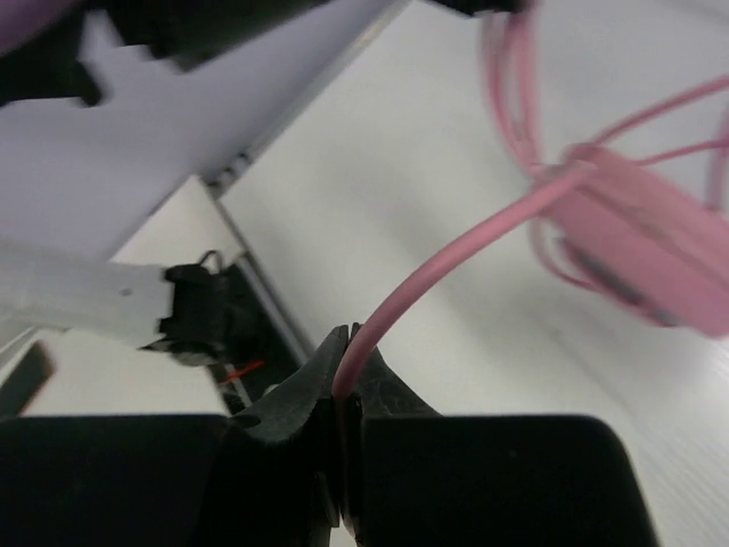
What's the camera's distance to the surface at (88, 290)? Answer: approximately 34 cm
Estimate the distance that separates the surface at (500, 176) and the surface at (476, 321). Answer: approximately 15 cm
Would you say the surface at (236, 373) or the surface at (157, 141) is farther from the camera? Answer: the surface at (157, 141)
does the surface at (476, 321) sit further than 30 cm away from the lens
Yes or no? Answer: yes
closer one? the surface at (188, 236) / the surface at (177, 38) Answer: the surface at (177, 38)
